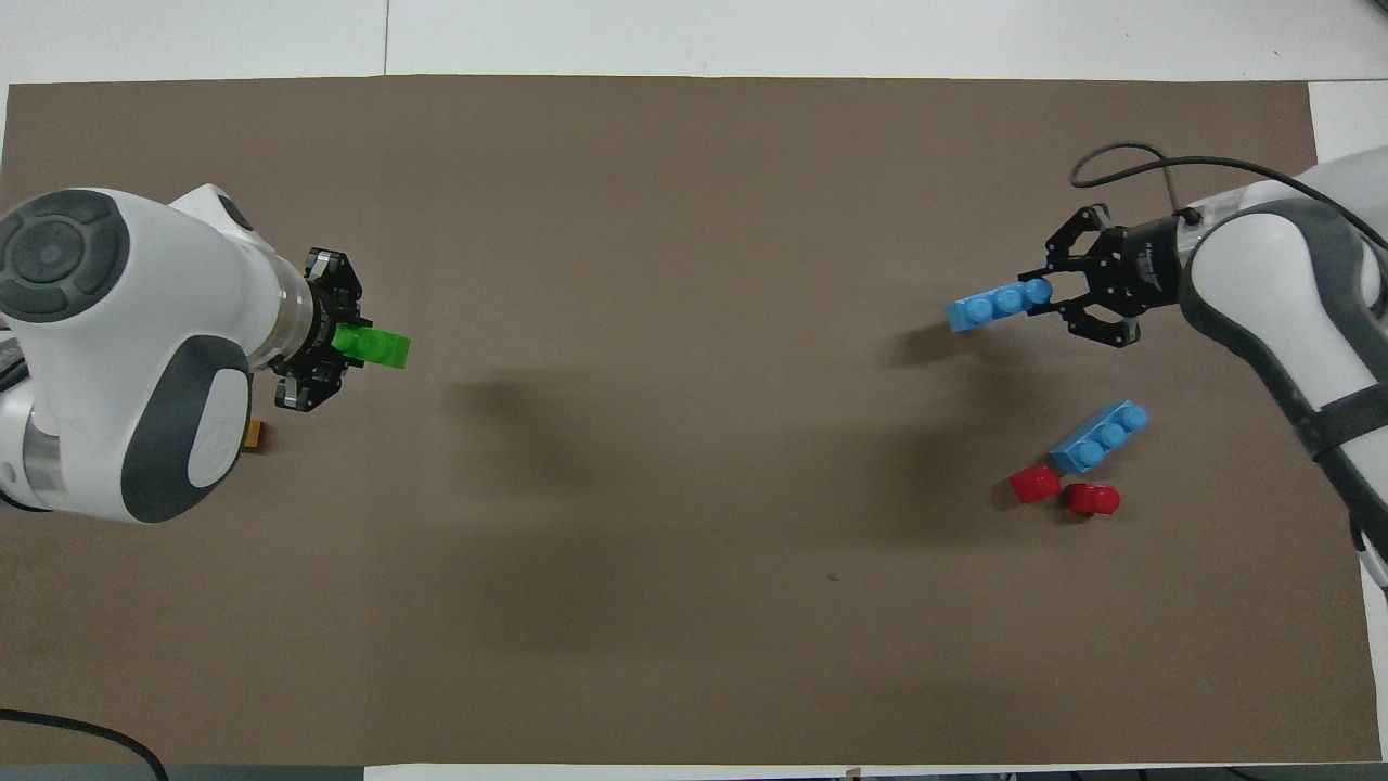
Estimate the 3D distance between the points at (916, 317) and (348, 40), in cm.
76.8
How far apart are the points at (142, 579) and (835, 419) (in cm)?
80.4
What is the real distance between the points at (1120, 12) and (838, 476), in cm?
67.4
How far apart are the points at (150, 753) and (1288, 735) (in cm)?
123.7
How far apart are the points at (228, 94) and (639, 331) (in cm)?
58.4
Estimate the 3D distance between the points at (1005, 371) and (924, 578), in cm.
25.5
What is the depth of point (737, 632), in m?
0.829
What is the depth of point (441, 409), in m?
0.855
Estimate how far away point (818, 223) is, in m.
0.881
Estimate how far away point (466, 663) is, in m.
0.823
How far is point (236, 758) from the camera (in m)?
0.808
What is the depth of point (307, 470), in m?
0.843
